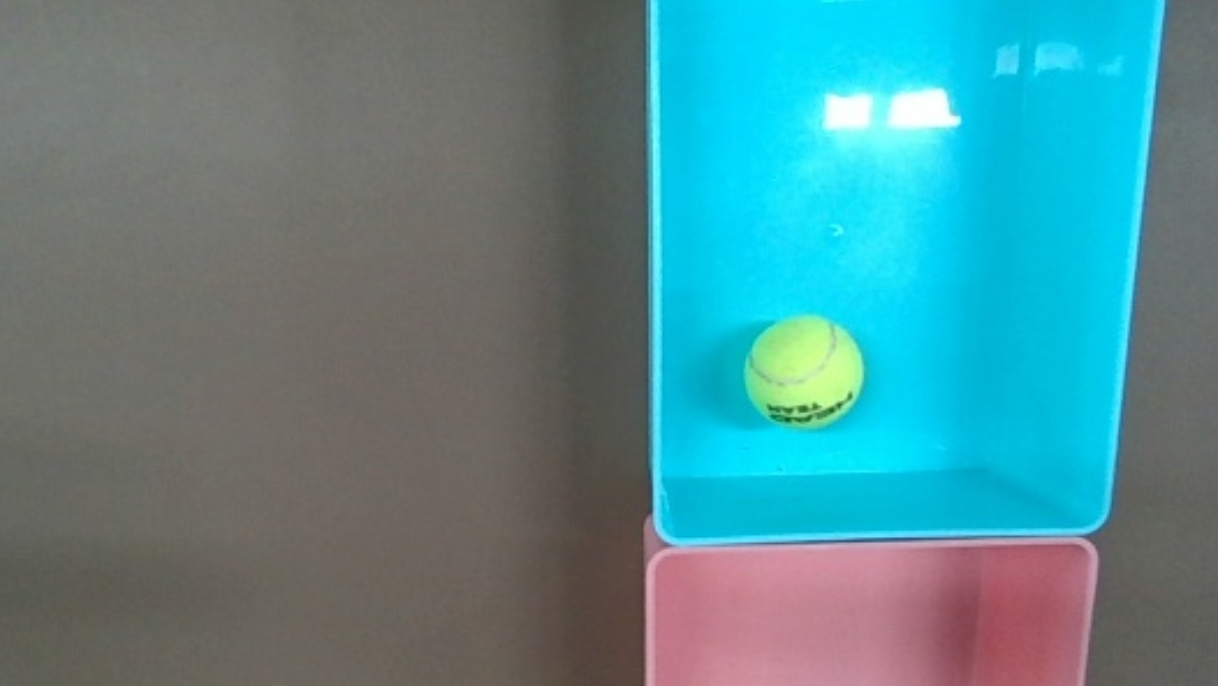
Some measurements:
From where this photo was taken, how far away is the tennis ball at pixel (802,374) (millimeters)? Roughly 498 millimeters.
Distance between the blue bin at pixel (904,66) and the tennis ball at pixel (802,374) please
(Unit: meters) Around 0.191 meters, point to point.
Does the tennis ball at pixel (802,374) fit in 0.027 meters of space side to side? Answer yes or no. no
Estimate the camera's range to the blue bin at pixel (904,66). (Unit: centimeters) About 51.4 centimeters from the camera.
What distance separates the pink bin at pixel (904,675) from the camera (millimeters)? About 587 millimeters.
